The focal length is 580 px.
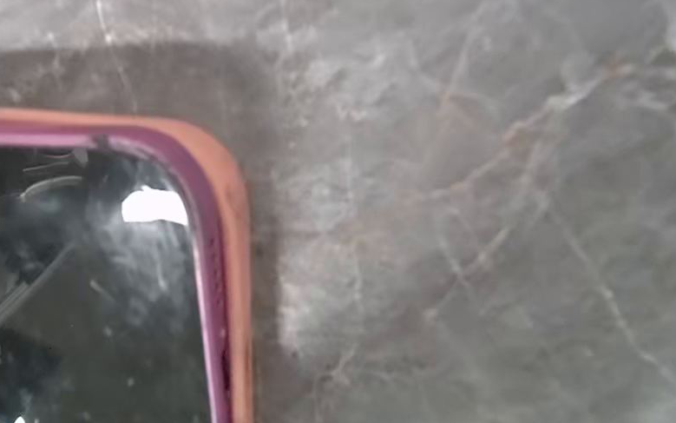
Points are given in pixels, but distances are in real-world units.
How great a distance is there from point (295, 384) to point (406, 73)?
50 mm

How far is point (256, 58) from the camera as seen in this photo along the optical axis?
3.43 inches

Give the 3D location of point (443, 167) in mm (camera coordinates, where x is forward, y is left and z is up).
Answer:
(86, -14, 6)

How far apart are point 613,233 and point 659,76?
0.019 meters

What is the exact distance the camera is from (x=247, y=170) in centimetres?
9.2

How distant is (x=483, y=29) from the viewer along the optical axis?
8.1cm

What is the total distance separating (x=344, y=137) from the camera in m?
0.088

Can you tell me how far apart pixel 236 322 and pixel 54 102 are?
0.048 metres

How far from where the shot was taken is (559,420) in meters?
0.093

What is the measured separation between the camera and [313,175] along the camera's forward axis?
0.090m

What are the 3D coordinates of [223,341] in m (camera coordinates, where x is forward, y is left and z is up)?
(0.090, 0.018, -0.019)

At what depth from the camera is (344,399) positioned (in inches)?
3.88

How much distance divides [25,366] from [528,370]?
3.27 inches

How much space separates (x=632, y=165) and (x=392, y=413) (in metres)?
0.047

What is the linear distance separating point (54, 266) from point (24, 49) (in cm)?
3.6

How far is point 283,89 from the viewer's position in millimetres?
88

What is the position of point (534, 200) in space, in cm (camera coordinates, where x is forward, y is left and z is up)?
(8.6, -2.5, 0.2)

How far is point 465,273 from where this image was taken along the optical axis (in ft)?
0.294
